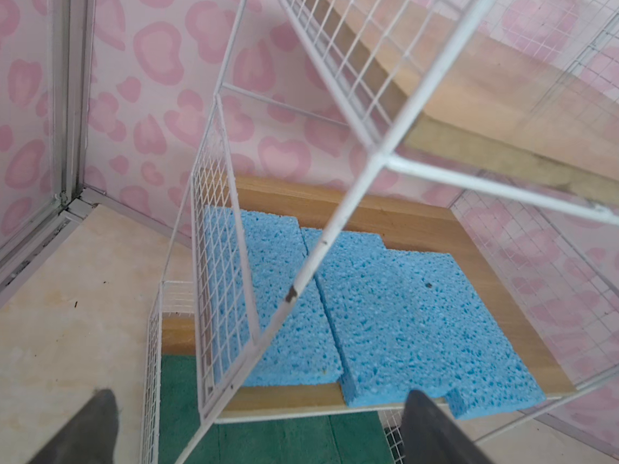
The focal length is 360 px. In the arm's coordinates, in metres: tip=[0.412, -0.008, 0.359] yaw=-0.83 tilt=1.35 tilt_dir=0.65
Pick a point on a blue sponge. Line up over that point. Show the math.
Blue sponge: at (301, 357)
Going straight down, the gripper lands: below the picture
Gap right in the picture ≈ 0.061 m
Gap up in the picture ≈ 0.066 m
Picture right, in the arm's axes = (cos(yaw), sin(yaw)) = (cos(-0.83), sin(-0.83)) = (0.675, -0.738)
Picture up, in the arm's axes = (-sin(yaw), cos(yaw)) = (0.738, 0.675)
Move = gap right * picture right + gap up * picture up = 0.061 * (0.675, -0.738) + 0.066 * (0.738, 0.675) = (0.090, 0.000) m
Goal = tip + move = (0.412, -0.008) + (0.090, 0.000) = (0.502, -0.008) m
Length of the move = sqrt(0.090^2 + 0.000^2) = 0.090 m
Lined up before moving (within 0.02 m)? 0.090 >= 0.02, so no
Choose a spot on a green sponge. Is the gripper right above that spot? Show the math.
Green sponge: at (362, 445)
Going straight down, the gripper lands: below the picture
Gap right in the picture ≈ 0.252 m
Gap up in the picture ≈ 0.110 m
Picture right, in the arm's axes = (cos(yaw), sin(yaw)) = (cos(-0.83), sin(-0.83)) = (0.675, -0.738)
Picture up, in the arm's axes = (-sin(yaw), cos(yaw)) = (0.738, 0.675)
Move = gap right * picture right + gap up * picture up = 0.252 * (0.675, -0.738) + 0.110 * (0.738, 0.675) = (0.251, -0.112) m
Goal = tip + move = (0.412, -0.008) + (0.251, -0.112) = (0.663, -0.120) m
Length of the move = sqrt(0.251^2 + (-0.112)^2) = 0.275 m
Lined up (within 0.02 m)? 0.275 >= 0.02, so no
